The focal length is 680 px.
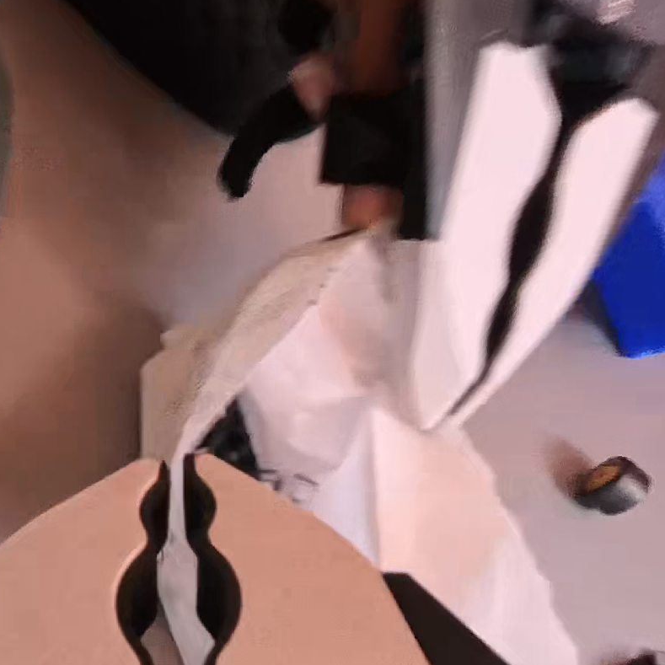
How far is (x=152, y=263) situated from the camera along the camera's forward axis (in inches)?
11.13

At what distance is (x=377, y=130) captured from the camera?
0.20 meters

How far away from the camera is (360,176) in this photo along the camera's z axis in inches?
7.83

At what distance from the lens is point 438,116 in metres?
0.17

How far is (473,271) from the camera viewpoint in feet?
0.62

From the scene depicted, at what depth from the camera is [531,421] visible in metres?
0.33

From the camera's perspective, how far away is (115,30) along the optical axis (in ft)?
1.05

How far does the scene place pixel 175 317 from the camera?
0.28 metres

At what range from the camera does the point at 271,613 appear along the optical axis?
0.272 ft
